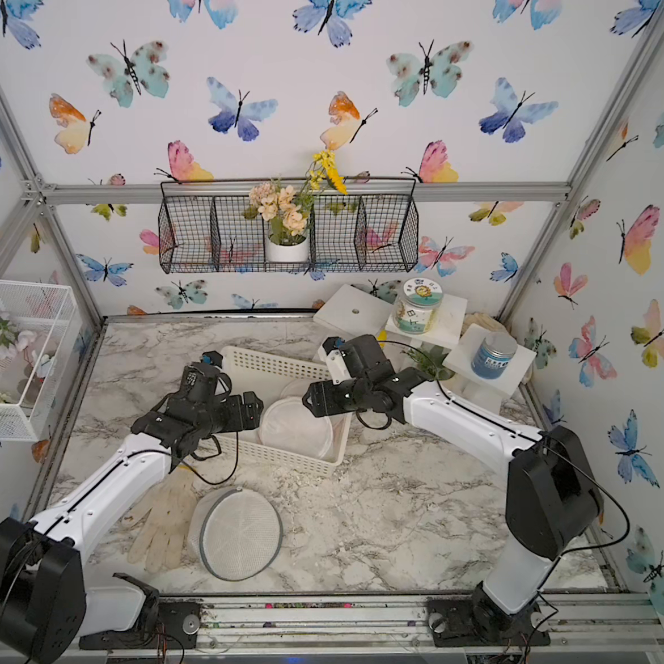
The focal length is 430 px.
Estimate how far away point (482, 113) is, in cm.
86.1
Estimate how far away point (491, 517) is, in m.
0.88
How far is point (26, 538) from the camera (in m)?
0.44
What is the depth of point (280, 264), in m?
0.93
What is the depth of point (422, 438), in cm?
99.5
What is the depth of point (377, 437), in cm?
99.5
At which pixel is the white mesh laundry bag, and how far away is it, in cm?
(241, 534), 80.8 cm
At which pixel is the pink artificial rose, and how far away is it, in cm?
(4, 337), 75.8 cm
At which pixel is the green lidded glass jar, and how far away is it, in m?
(416, 309), 0.841 m
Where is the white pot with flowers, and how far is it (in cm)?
(287, 209), 82.4 cm
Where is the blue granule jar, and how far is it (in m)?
(491, 358), 0.859 m
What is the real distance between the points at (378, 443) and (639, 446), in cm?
48.6
